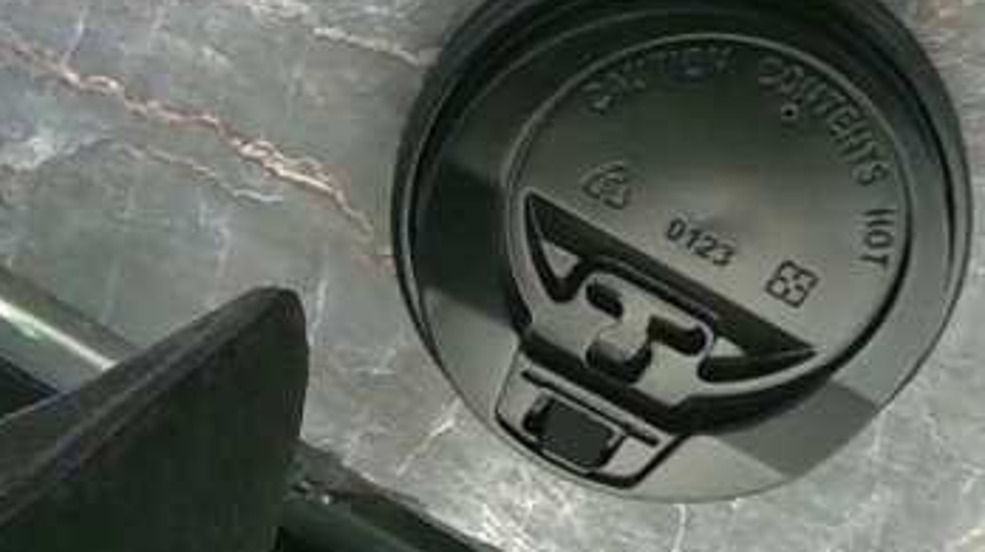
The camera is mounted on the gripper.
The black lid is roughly 85mm across.
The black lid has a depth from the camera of 173mm.
